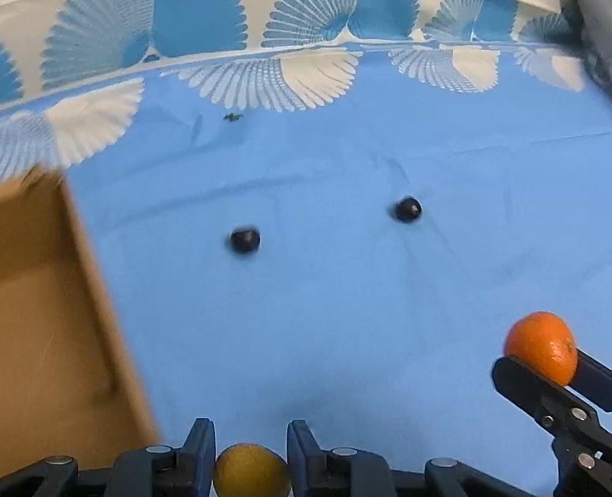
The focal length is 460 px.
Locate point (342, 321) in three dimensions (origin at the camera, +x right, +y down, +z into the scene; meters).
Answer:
(0.032, 0.063, 0.394)

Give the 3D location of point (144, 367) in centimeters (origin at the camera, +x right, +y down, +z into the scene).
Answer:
(-12.9, 9.3, 34.1)

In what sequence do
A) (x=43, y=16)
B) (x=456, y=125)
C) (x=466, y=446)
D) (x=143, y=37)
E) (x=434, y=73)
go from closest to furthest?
(x=466, y=446)
(x=43, y=16)
(x=143, y=37)
(x=456, y=125)
(x=434, y=73)

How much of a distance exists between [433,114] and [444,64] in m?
0.15

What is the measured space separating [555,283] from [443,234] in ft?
0.49

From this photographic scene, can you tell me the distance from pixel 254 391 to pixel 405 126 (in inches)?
15.14

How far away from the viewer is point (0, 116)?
44.7 centimetres

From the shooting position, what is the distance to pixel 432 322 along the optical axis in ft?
1.34

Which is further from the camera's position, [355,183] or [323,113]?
[323,113]

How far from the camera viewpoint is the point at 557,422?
151 millimetres

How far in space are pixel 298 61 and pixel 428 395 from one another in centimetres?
45.7

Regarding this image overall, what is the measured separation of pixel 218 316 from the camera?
0.38 metres

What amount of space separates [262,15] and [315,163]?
9.81 inches

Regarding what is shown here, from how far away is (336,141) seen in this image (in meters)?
0.52

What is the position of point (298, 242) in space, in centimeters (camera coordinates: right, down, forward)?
(-0.7, -0.6, 43.3)

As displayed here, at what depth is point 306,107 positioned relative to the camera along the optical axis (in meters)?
0.55

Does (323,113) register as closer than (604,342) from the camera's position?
No

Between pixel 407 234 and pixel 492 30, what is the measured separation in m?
0.60

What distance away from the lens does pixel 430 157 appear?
53.8cm

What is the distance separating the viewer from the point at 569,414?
14.9 cm

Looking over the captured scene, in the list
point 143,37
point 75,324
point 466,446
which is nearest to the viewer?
point 75,324

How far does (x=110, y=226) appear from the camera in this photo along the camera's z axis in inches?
16.06

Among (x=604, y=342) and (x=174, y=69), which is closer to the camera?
(x=604, y=342)
